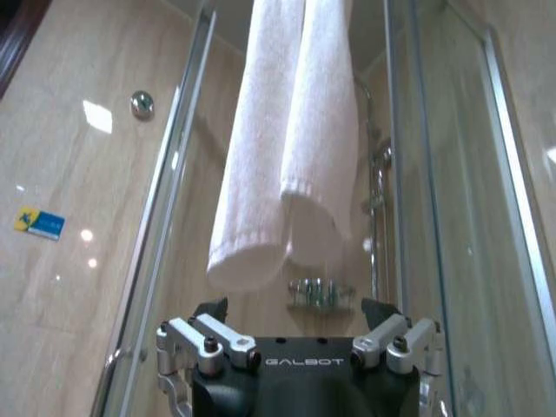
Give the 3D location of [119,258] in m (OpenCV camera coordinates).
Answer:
(-0.529, 0.107, 0.922)

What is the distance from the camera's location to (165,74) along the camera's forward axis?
1.161m

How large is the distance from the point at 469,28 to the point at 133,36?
1.223m

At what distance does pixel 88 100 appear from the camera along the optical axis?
1012 millimetres

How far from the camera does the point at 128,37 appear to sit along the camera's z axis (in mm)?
1131

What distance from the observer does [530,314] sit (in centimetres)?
59.0

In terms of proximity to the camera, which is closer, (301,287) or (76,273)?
(76,273)

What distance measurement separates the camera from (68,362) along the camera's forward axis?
2.642 feet

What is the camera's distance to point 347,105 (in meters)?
0.355

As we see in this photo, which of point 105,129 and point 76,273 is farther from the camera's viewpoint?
point 105,129

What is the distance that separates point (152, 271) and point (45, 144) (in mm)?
675

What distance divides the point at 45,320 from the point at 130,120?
0.567m

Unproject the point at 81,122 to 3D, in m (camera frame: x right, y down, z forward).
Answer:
(-0.702, -0.245, 0.987)

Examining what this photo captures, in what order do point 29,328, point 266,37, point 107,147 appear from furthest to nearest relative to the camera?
point 107,147 > point 29,328 > point 266,37

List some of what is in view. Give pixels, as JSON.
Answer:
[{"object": "clean white towels", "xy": [287, 148]}]

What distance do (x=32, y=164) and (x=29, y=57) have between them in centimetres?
31.0

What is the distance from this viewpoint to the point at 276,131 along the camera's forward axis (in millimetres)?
341

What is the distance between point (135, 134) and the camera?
1.053 meters
